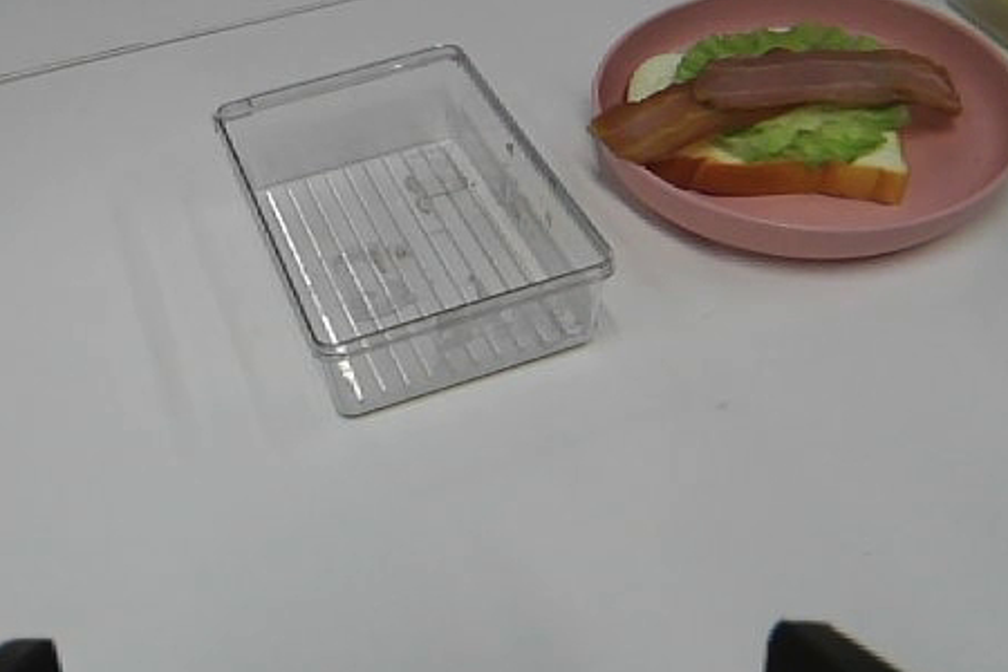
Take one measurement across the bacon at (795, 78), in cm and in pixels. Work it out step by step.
Actual size ≈ 12.5 cm
Endpoints: (697, 77), (950, 82)
Size in pixels = √((950 − 697)² + (82 − 77)²) = 253 px
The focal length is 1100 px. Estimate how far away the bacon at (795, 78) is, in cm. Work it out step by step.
Distance from the camera = focal length × actual size ÷ size in pixels = 1100 × 12.5 ÷ 253 = 54.3 cm
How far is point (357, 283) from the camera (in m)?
0.533
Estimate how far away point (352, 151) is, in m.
0.593
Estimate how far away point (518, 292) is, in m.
0.456
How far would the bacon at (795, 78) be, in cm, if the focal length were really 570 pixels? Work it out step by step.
Distance from the camera = focal length × actual size ÷ size in pixels = 570 × 12.5 ÷ 253 = 28.2 cm
